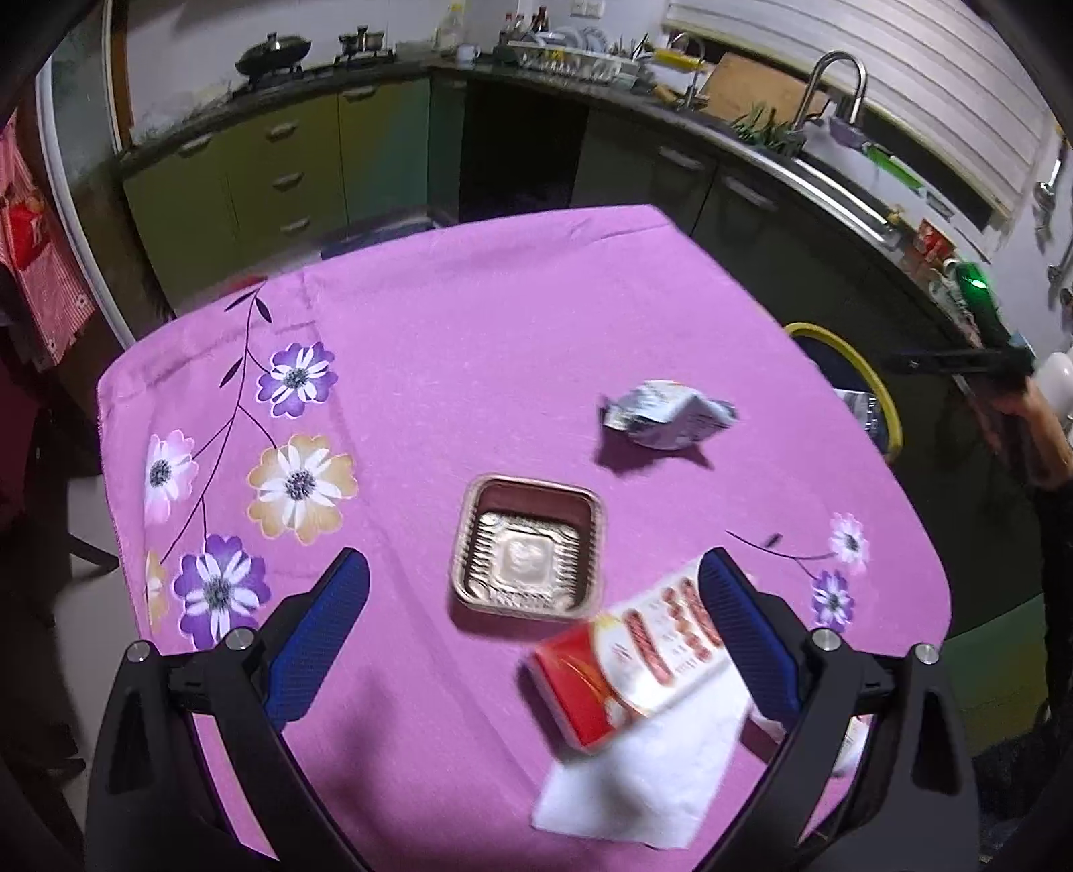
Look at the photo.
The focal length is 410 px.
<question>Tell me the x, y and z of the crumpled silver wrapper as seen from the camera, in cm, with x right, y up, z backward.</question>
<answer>[7.7, 1.5, -23.2]</answer>
